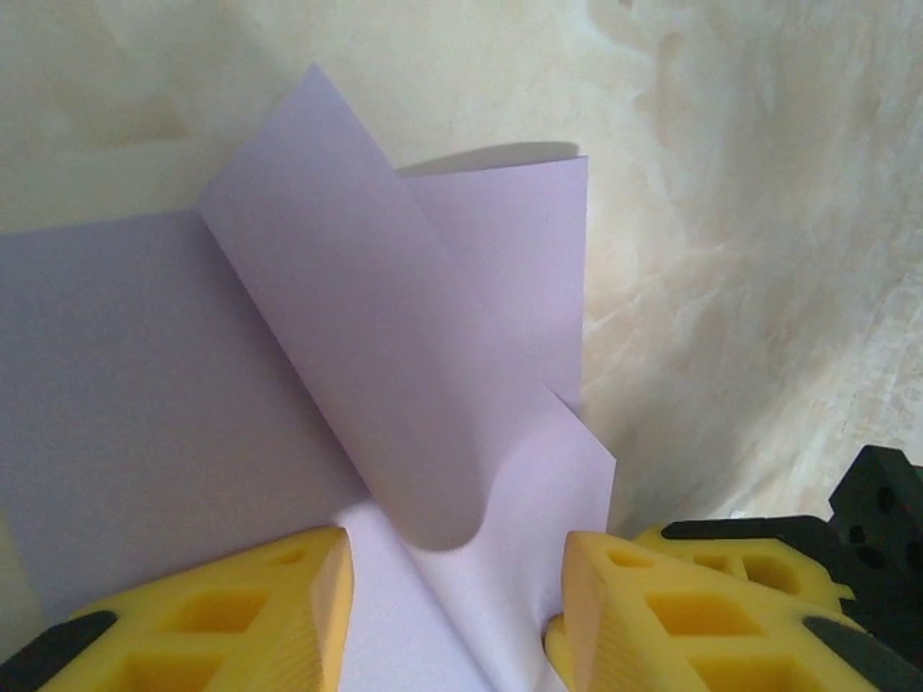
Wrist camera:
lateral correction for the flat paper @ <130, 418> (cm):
left 4.0
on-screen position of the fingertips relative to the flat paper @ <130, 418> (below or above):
below
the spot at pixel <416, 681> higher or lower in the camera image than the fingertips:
lower
